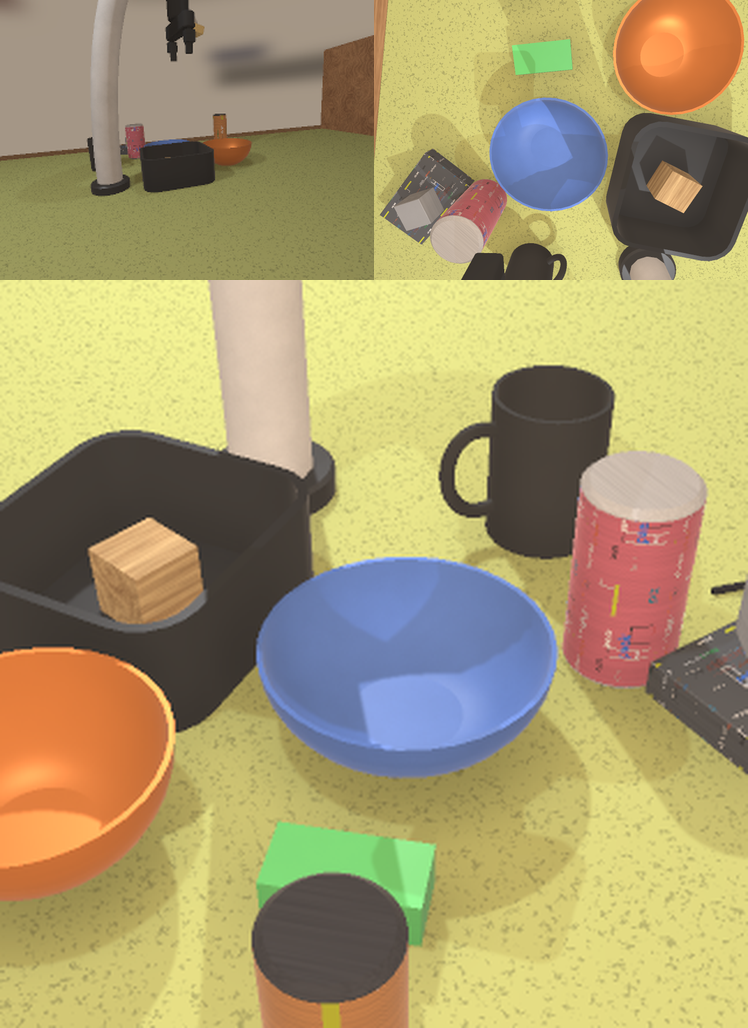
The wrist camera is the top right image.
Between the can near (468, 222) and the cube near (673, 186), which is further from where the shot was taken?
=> the cube
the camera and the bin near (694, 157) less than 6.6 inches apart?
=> nope
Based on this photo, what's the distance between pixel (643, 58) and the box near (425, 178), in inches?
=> 14 inches
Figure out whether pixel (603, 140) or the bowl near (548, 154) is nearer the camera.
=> pixel (603, 140)
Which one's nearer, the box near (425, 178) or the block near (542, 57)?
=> the block
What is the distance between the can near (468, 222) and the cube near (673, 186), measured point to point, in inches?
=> 11 inches
